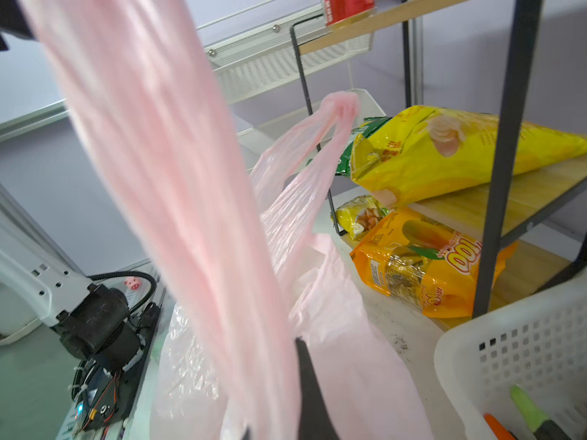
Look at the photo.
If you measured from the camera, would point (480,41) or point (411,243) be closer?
point (411,243)

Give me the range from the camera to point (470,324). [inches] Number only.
9.1

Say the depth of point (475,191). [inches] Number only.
9.9

